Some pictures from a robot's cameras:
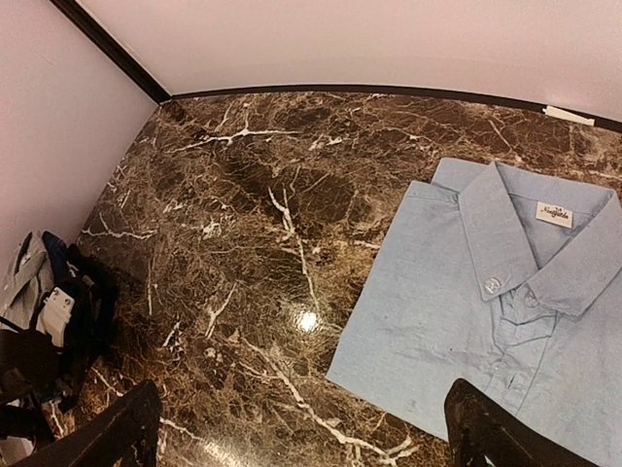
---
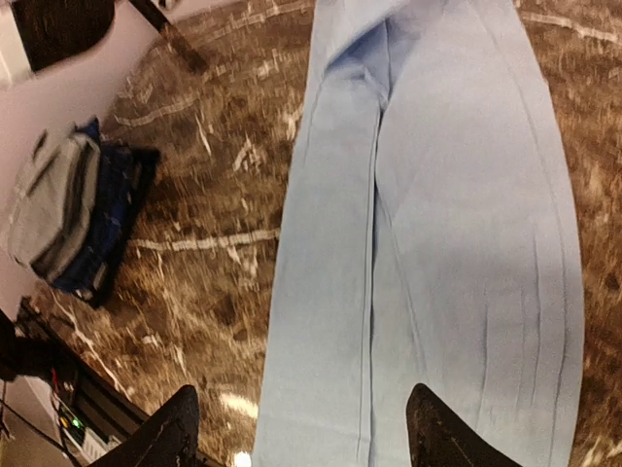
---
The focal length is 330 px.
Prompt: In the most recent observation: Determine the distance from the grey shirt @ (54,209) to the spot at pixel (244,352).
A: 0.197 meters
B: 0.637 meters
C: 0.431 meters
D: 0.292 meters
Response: D

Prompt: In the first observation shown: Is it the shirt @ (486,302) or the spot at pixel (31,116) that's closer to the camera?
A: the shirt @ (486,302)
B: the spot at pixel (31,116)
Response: A

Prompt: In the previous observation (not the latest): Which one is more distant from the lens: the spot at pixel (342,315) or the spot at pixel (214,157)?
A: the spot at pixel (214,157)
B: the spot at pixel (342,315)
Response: A

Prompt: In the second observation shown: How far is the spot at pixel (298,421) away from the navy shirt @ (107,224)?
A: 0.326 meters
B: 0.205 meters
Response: A

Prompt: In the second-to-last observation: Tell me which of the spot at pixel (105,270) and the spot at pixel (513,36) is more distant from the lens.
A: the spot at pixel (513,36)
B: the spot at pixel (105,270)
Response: B

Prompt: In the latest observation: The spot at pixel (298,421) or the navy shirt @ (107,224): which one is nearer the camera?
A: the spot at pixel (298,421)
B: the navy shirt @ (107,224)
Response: A

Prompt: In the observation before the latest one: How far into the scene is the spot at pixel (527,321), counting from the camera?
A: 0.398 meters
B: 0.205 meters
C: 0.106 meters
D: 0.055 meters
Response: B

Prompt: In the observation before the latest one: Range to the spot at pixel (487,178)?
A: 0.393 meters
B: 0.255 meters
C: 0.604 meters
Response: B

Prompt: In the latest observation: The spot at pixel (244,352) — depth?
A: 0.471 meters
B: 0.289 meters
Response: B

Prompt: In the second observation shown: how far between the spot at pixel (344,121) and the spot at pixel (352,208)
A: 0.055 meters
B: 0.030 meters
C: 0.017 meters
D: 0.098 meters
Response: D

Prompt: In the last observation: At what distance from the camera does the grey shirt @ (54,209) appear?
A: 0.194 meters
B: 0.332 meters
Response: B

